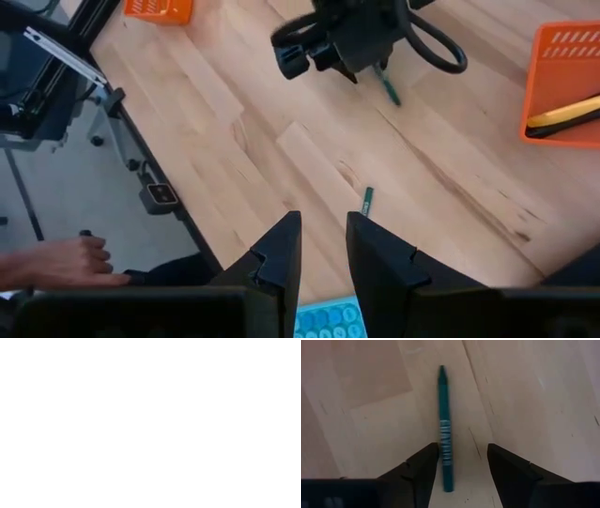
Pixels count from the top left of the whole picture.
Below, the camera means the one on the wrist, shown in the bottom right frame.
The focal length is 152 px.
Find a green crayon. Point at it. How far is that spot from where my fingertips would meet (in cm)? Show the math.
Where the fingertips would meet: pixel (465, 452), depth ≈ 11.0 cm
Green crayon: pixel (444, 428), depth ≈ 10.2 cm
Forward = object depth − fingertip depth = 10.2 − 11.0 = -0.8 cm
Right of the fingertips ≈ -1.5 cm
Down from the fingertips ≈ -1.7 cm
Total distance = √(forward² + right² + down²) = √((-0.8)² + (-1.5)² + (-1.7)²) = 2.4 cm
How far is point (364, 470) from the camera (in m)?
0.10
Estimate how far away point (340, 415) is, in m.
0.10
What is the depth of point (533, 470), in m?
0.07
